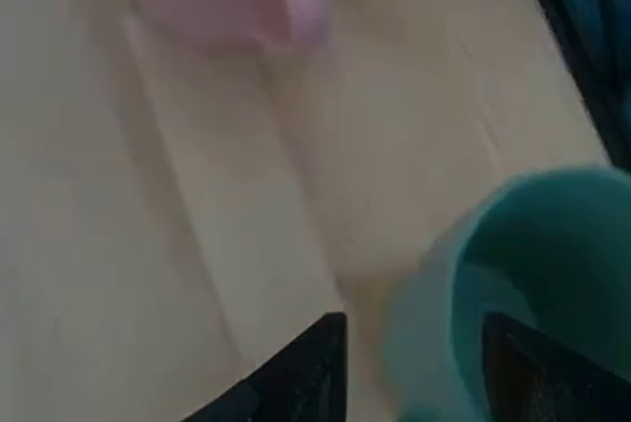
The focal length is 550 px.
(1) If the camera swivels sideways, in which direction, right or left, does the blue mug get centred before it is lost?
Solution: right
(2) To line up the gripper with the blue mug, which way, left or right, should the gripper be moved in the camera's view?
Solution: right
